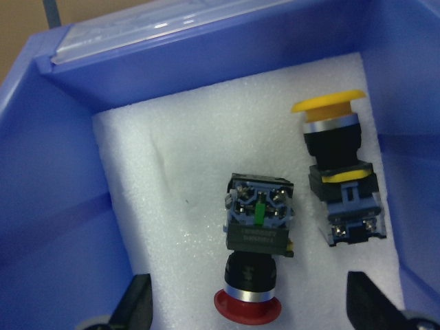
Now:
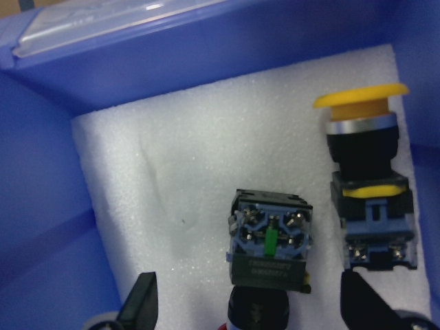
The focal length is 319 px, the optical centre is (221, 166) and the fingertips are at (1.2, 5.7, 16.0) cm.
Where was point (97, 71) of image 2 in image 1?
[117, 75]
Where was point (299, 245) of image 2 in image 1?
[283, 216]
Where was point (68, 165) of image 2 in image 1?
[88, 154]
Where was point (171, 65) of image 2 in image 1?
[178, 70]
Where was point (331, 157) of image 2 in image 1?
[308, 152]
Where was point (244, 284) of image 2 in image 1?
[237, 249]
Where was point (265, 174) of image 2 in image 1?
[256, 160]
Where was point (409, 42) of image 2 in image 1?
[373, 51]
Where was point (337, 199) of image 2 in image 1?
[317, 185]
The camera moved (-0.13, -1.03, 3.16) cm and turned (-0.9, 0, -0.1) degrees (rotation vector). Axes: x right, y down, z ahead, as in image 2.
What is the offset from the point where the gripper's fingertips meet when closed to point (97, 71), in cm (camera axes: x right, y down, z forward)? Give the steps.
Match in image 1: (117, 75)
Lens distortion: small
Corrected for the turn = (117, 75) rotated by (0.9, 0, 0.1) degrees = (117, 69)
Disparity in x = 117 - 97 = 20 px
Pixels from centre = 117 - 221 = -104 px
Depth = (focal length × move right - pixels from centre × move ahead) / disparity = (319 × (-0.13) - (-104) × 3.16) / 20 = (-41.47 - (-328.64)) / 20 = 287.17 / 20 = 14.4 cm
Right of the camera = (x - centre x) × depth / focal length = (97 - 221) × 14.4 / 319 = -5.6 cm
Down from the camera = (y - centre y) × depth / focal length = (71 - 166) × 14.4 / 319 = -4.3 cm
From the fingertips = (right, down, depth) - fingertips = (-5.6, -4.3, 14.4) - (1.2, 5.7, 16.0) = (-6.8, -10.0, -1.6) cm
Between the fingers? no
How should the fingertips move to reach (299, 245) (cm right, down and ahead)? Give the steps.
Match in image 1: (283, 216)
Lens distortion: small
Corrected for the turn = (283, 216) rotated by (0.9, 0, 0.1) degrees = (283, 211)
Disparity in y = 211 - 245 = -34 px
Pixels from centre = 211 - 166 = 45 px
Depth = (focal length × move down - pixels from centre × move ahead) / disparity = (319 × (-1.03) - 45 × 3.16) / (-34) = (-328.57 - 142.2) / (-34) = -470.77 / (-34) = 13.8 cm
Right of the camera = (x - centre x) × depth / focal length = (299 - 221) × 13.8 / 319 = 3.4 cm
Down from the camera = (y - centre y) × depth / focal length = (245 - 166) × 13.8 / 319 = 3.4 cm
From the fingertips = (right, down, depth) - fingertips = (3.4, 3.4, 13.8) - (1.2, 5.7, 16.0) = (2.2, -2.3, -2.2) cm
Between the fingers? no
